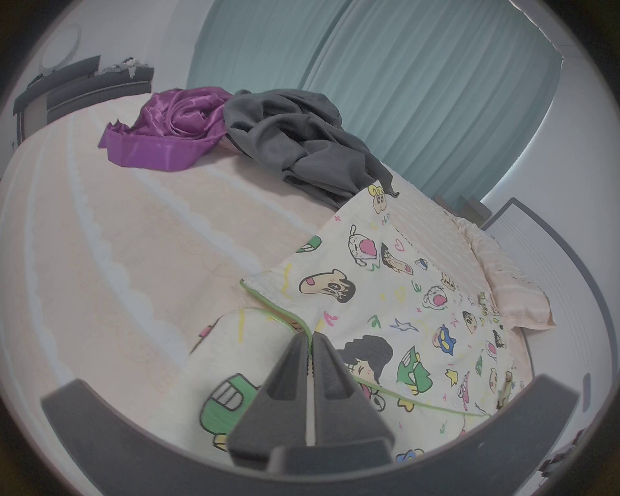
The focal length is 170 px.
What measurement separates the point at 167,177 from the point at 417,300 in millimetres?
323

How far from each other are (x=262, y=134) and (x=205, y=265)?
0.146 meters

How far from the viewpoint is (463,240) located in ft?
1.919

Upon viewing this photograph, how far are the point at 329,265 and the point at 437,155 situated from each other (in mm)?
1500

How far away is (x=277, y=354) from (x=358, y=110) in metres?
1.494

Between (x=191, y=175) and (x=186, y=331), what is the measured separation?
6.75 inches

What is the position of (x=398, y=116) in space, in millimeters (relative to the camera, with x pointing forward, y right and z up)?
(944, 657, 979)

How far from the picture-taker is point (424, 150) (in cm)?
102.4

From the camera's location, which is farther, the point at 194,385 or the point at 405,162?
the point at 405,162

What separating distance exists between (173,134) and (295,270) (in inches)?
9.56

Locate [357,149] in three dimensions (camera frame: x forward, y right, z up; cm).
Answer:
(26.4, 8.5, 17.4)

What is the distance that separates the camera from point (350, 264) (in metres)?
0.156

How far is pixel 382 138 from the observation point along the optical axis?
1.085m

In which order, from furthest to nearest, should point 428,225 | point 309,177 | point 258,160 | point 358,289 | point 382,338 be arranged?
point 428,225 → point 309,177 → point 258,160 → point 358,289 → point 382,338

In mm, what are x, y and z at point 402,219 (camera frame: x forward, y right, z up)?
(349, 211, 66)

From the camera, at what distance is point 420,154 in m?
1.052

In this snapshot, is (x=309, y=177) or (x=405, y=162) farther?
(x=405, y=162)

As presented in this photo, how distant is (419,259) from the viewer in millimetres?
241

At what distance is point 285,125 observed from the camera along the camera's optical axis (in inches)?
7.14

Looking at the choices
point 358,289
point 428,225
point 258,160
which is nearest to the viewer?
point 358,289

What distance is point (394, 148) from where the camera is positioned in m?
1.097

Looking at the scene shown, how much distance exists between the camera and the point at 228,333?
8.7cm

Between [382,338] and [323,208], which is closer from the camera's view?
[382,338]
